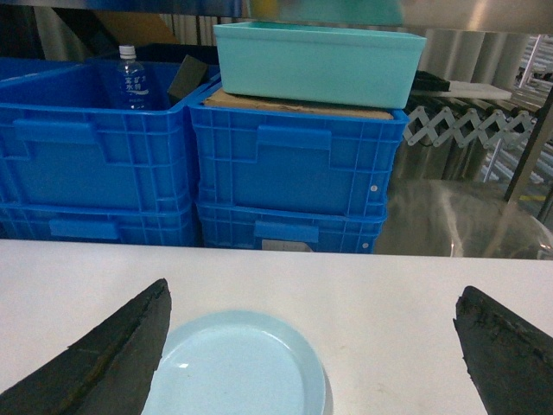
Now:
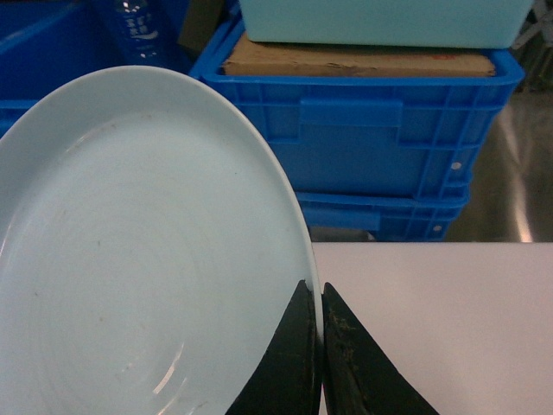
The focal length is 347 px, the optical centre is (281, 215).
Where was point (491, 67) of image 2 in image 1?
[390, 116]
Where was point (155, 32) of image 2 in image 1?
[147, 90]
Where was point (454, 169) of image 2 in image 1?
[372, 190]
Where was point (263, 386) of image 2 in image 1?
on the gripper
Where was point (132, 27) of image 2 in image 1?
[129, 83]
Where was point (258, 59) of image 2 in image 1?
[230, 101]
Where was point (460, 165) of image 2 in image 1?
[376, 188]
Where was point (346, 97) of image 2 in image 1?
[291, 126]
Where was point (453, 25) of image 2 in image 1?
[366, 90]
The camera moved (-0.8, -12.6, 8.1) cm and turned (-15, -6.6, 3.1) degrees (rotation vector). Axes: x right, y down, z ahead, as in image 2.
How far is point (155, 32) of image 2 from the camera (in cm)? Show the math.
Same point in image 1: (147, 90)
Lens distortion: small
Corrected for the turn = (147, 90) rotated by (15, 6.6, -3.1) degrees = (167, -10)
Shift in y = -10 − 32 = -42 px
Pixels from centre = -10 − 215 = -225 px
Depth = (focal length × move down − pixels from centre × move ahead) ÷ shift = (347 × (-12.6) − (-225) × 8.1) ÷ (-42) = (-4372.2 − (-1822.5)) ÷ (-42) = -2549.7 ÷ (-42) = 60.7 cm
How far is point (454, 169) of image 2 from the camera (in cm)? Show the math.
Same point in image 1: (372, 190)
Lens distortion: small
Corrected for the turn = (372, 190) rotated by (15, 6.6, -3.1) degrees = (419, 85)
Shift in y = 85 − 169 = -84 px
Pixels from centre = 85 − 215 = -130 px
Depth = (focal length × move down − pixels from centre × move ahead) ÷ shift = (347 × (-12.6) − (-130) × 8.1) ÷ (-84) = (-4372.2 − (-1053)) ÷ (-84) = -3319.2 ÷ (-84) = 39.5 cm
